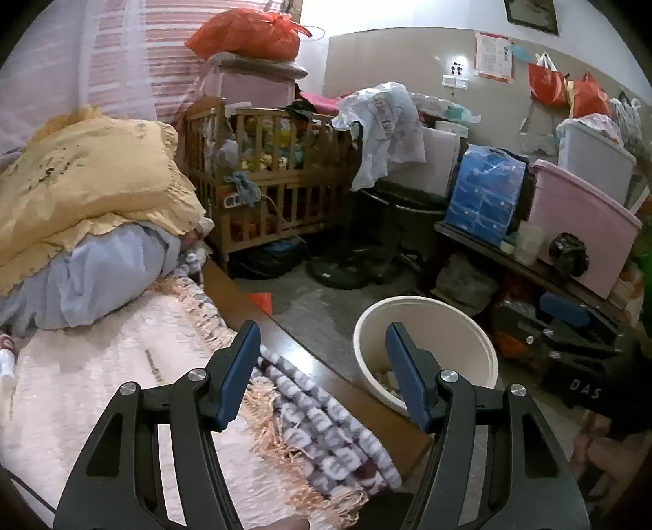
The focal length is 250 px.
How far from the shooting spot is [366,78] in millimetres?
1489

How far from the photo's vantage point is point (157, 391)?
0.223 ft

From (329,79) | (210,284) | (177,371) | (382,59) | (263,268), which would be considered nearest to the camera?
(177,371)

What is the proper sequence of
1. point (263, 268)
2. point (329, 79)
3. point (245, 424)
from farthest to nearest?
point (329, 79), point (263, 268), point (245, 424)

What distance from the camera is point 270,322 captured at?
1.287 feet

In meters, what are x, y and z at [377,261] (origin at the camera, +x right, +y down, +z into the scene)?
(0.321, -0.033, 1.451)

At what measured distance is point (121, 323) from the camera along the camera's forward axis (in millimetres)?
316

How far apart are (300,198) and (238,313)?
915 mm

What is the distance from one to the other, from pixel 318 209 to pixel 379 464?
1240mm

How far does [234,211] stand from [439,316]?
87.9cm

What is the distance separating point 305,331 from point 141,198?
79.3 centimetres

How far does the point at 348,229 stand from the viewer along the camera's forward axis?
1.333m

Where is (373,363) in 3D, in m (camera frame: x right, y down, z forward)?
(0.115, 0.217, 0.528)

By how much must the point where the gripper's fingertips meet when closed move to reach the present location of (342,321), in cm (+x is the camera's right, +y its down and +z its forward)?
(8.6, 20.3, 93.4)

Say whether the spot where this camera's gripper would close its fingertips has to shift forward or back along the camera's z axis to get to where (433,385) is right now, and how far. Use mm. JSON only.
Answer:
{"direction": "back", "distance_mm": 56}

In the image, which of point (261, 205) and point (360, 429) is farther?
point (261, 205)

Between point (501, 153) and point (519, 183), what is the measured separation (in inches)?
5.47

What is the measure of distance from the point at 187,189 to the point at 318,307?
0.811m

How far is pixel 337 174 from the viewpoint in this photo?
1290 mm

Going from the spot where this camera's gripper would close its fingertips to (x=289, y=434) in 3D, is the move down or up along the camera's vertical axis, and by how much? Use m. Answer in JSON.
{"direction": "down", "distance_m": 0.144}

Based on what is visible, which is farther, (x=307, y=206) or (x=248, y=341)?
(x=307, y=206)

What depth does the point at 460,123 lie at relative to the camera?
3.299ft

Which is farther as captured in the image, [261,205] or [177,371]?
[261,205]

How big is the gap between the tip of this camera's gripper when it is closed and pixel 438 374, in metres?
0.067

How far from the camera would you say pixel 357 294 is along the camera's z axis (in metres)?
1.239

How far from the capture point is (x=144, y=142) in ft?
1.250

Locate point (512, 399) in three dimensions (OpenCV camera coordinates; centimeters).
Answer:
(6.5, 4.6, 5.8)
